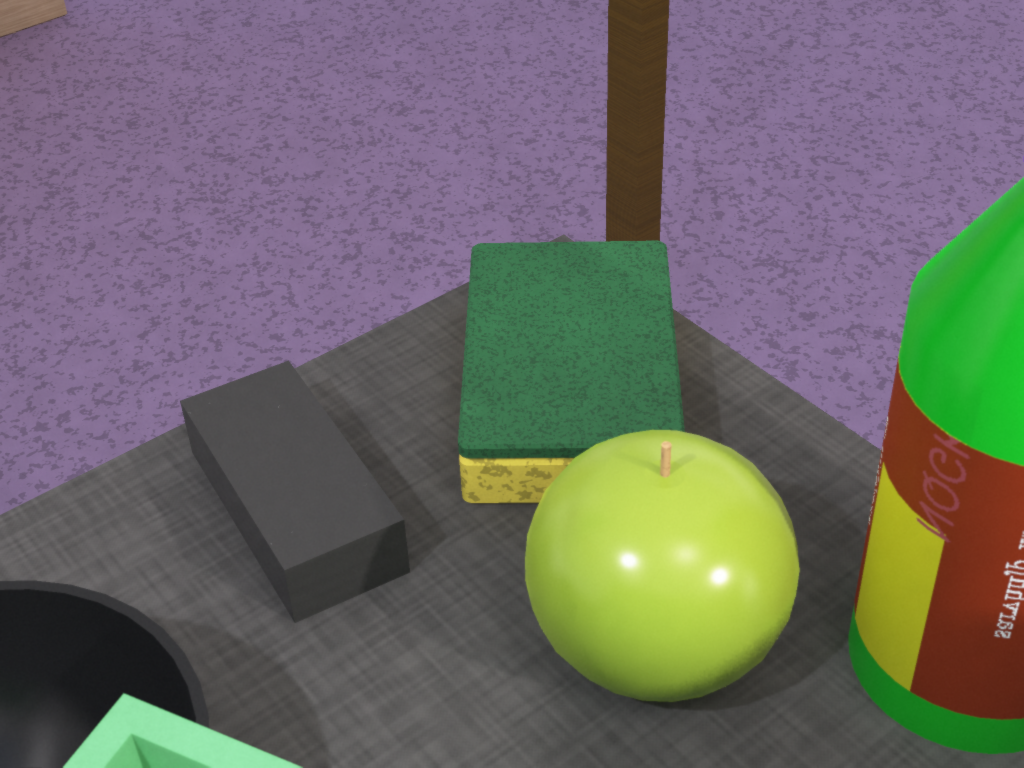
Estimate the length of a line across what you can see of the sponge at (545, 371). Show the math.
True span ≈ 6.8 cm
Opposite edges: (463, 373), (678, 370)
Apparent span = √((678 − 463)² + (373 − 370)²) = 215 px
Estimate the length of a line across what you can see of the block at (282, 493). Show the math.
True span ≈ 4.2 cm
Opposite edges: (235, 522), (354, 451)
Apparent span = √((354 − 235)² + (522 − 451)²) = 139 px
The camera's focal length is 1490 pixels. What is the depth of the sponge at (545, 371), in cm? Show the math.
Distance = focal length × true span / apparent span = 1490 × 6.8 / 215 = 47.1 cm
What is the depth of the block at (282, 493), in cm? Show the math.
Distance = focal length × true span / apparent span = 1490 × 4.2 / 139 = 45.0 cm
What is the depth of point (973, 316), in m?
0.321
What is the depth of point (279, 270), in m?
1.896
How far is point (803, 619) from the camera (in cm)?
42.7
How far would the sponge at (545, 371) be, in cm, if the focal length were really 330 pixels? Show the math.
Distance = focal length × true span / apparent span = 330 × 6.8 / 215 = 10.4 cm
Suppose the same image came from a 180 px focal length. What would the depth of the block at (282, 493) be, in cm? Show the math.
Distance = focal length × true span / apparent span = 180 × 4.2 / 139 = 5.4 cm
